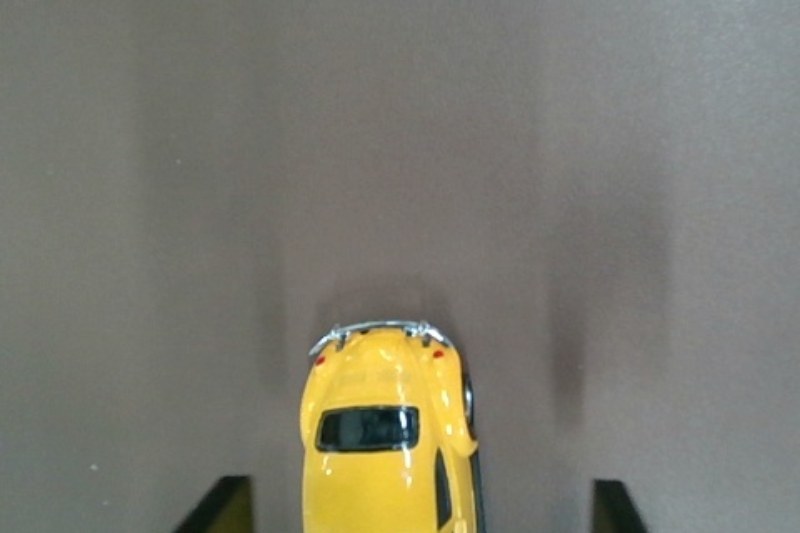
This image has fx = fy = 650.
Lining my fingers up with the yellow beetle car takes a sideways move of 0.7 cm to the left.
